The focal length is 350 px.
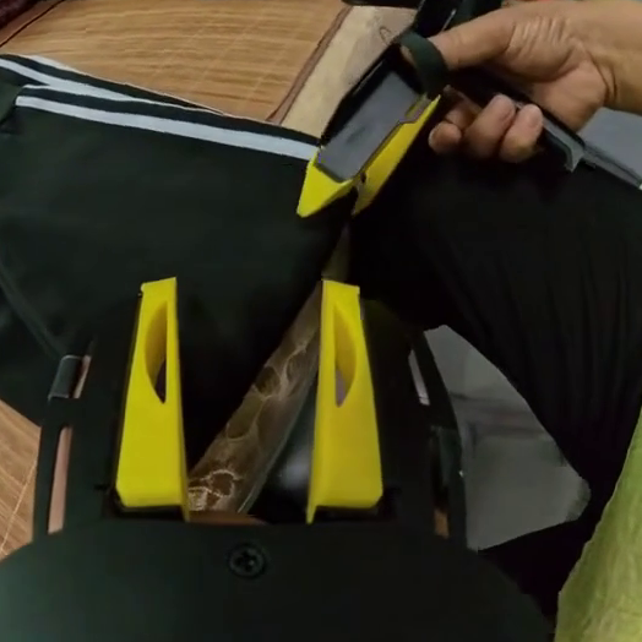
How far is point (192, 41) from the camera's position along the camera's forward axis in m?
0.39

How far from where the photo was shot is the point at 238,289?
0.23 m

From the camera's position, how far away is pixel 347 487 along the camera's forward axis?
2.71 inches

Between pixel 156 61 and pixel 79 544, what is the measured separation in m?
0.55

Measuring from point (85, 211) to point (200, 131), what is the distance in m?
0.12

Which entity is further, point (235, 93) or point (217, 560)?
point (235, 93)

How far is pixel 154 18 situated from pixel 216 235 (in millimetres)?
550

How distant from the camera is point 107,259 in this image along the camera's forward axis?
226mm

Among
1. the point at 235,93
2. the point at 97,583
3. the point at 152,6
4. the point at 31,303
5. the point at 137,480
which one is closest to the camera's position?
the point at 97,583

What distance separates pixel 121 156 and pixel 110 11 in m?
0.58

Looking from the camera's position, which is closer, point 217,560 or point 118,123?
point 217,560

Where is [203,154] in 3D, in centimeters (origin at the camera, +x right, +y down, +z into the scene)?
(-9.4, -14.0, 25.8)

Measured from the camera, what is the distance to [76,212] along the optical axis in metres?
0.23

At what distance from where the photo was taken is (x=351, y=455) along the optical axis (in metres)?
0.07

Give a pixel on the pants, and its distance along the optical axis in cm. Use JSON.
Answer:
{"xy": [120, 183], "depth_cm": 24.9}

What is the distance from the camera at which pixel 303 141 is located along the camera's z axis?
0.25 meters

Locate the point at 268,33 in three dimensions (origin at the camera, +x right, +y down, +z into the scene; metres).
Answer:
(-0.055, -0.417, 0.396)

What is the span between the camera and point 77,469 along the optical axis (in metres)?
0.06
